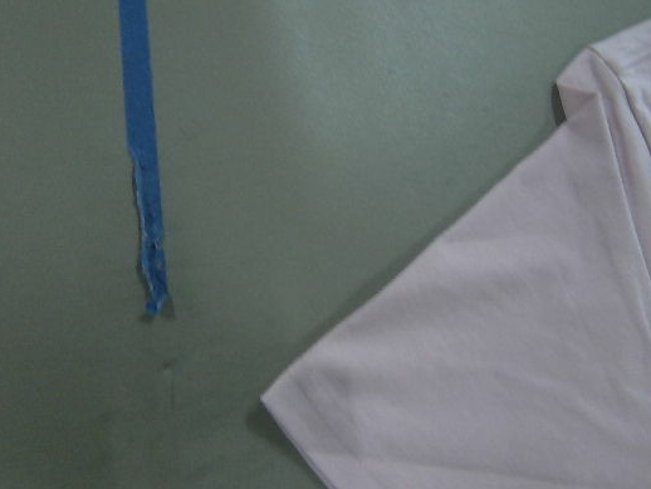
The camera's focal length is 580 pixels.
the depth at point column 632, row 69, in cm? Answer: Approximately 25.5 centimeters
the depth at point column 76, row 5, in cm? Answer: Approximately 21.9 centimeters
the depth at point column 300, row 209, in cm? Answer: Approximately 21.5 centimeters
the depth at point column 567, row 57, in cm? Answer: Approximately 25.2 centimeters
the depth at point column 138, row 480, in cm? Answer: Approximately 18.4 centimeters
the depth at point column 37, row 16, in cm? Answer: Approximately 21.5 centimeters
